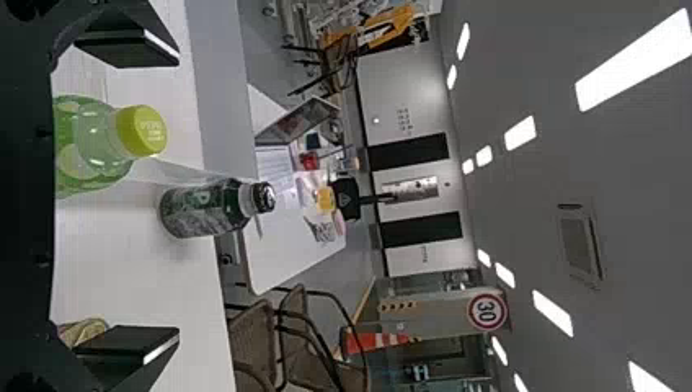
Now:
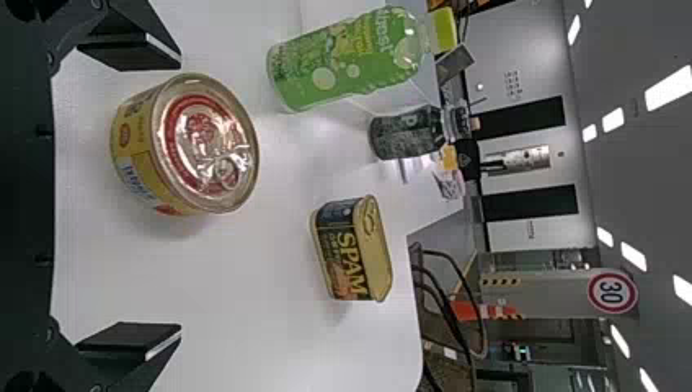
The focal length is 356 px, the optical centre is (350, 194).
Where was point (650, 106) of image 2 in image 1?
[509, 147]
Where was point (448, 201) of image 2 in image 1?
[324, 244]
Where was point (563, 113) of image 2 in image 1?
[447, 147]
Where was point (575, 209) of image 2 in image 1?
[460, 234]
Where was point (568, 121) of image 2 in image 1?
[452, 155]
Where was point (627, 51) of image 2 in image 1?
[491, 98]
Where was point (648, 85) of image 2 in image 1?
[506, 129]
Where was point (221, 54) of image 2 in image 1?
out of view
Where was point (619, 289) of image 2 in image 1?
[492, 308]
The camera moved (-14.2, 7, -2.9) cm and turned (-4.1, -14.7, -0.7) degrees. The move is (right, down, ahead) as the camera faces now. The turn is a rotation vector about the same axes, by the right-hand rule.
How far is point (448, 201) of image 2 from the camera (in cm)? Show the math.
Same point in image 1: (324, 244)
Lens distortion: small
Without the rotation = (324, 244) rotated by (4.1, 14.7, 0.7) degrees = (416, 219)
Shift in x = 416 − 448 = -32 px
Pixels from centre = 416 − 350 = 66 px
Depth = (focal length × move right − pixels from centre × move ahead) ÷ shift = (356 × (-14.2) − 66 × (-2.9)) ÷ (-32) = (-5055.2 − (-191.4)) ÷ (-32) = -4863.8 ÷ (-32) = 152.0 cm
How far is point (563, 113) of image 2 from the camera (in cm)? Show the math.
Same point in image 1: (447, 147)
Lens distortion: small
Without the rotation = (447, 147) rotated by (4.1, 14.7, 0.7) degrees = (558, 116)
Shift in x = 558 − 563 = -5 px, too small to triangulate
Estimated depth ≈ 597.3 cm
